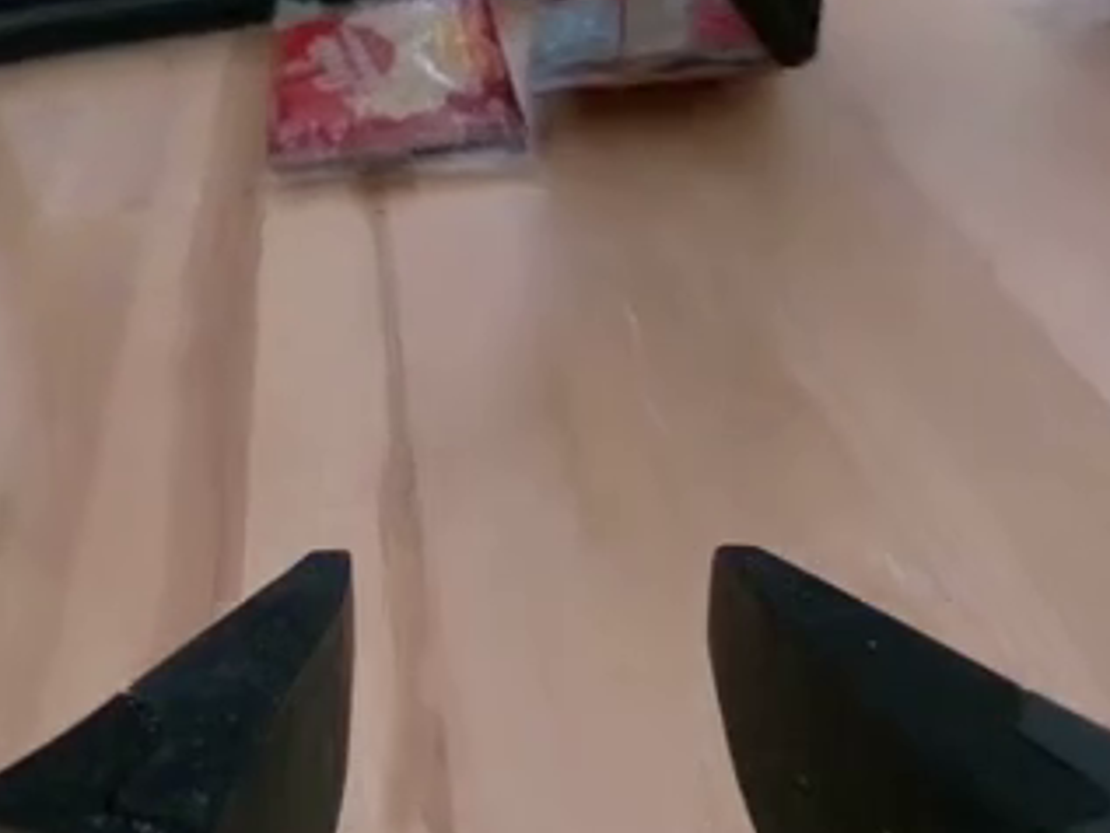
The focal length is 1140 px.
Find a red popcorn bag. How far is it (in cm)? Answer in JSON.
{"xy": [393, 82], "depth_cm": 47.8}
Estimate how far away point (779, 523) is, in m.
0.282
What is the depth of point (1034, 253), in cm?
35.5
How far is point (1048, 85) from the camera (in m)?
0.437
